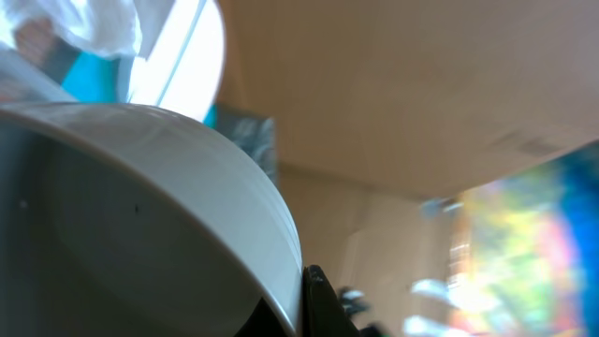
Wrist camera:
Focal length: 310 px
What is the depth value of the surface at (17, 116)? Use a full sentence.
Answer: In this image, the depth of the surface at (17, 116) is roughly 0.06 meters.
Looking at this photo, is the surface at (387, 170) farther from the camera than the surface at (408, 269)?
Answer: no
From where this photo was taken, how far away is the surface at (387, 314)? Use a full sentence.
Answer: Along the camera's viewing axis, the surface at (387, 314) is 1.13 meters out.
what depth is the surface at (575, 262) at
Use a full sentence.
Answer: The camera sees the surface at (575, 262) at a depth of 1.23 meters.
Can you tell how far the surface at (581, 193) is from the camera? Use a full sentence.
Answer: From the lens, the surface at (581, 193) is about 1.31 meters away.
